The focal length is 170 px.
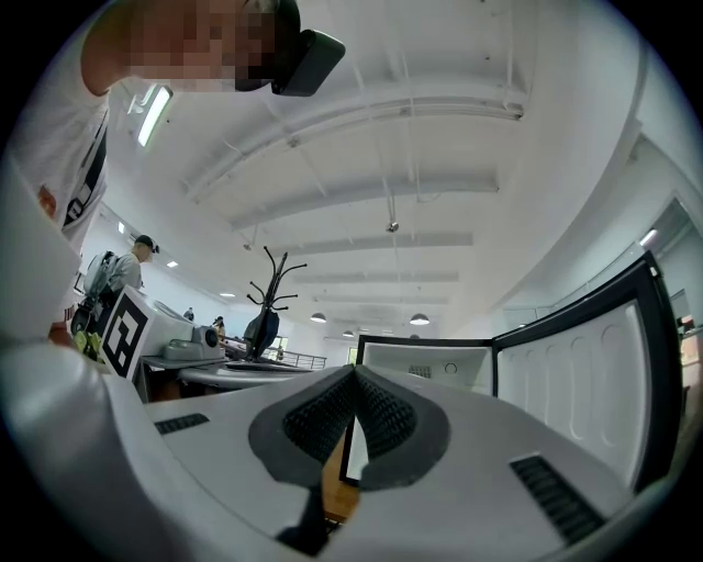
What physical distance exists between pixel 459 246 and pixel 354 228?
8.683ft

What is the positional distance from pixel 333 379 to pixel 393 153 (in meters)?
3.18

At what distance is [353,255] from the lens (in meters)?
4.64

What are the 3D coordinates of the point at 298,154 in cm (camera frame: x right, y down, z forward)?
(-98.6, -228.2, 246.0)

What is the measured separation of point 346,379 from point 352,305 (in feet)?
22.33

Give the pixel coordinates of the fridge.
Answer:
(423, 359)

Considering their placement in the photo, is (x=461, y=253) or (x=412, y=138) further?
(x=461, y=253)

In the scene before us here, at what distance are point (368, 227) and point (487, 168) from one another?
273.3 cm

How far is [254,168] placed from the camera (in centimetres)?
269.4

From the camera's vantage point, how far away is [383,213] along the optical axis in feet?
11.24

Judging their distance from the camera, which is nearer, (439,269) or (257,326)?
(257,326)

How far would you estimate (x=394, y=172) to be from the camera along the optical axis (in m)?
2.62

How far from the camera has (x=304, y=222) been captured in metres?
3.94

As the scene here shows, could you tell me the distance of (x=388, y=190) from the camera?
2892 millimetres

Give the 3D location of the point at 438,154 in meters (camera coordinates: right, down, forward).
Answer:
(1.399, -2.092, 2.148)

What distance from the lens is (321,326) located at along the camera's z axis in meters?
6.98

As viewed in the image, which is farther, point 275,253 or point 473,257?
point 275,253

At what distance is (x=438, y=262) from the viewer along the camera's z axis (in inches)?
170.35
